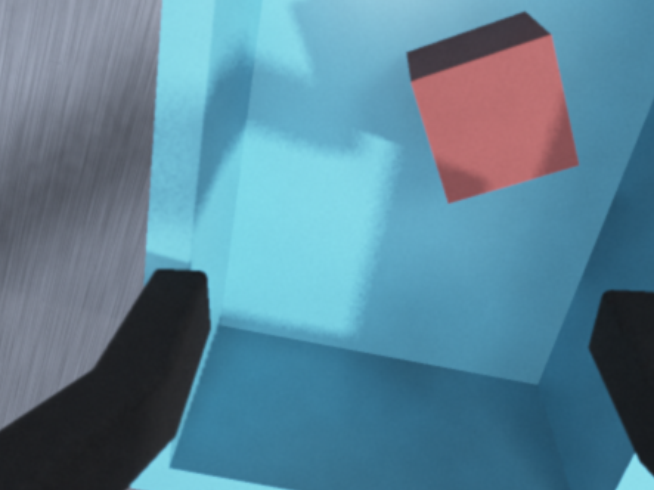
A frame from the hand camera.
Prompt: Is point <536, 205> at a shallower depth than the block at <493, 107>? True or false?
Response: false

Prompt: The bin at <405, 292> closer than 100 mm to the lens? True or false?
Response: false

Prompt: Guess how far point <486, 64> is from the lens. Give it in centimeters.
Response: 13.4 cm

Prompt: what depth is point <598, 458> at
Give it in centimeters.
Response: 15.4 cm

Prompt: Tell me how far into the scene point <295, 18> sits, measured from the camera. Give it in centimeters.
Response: 15.9 cm

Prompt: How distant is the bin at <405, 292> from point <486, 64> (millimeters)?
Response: 73 mm

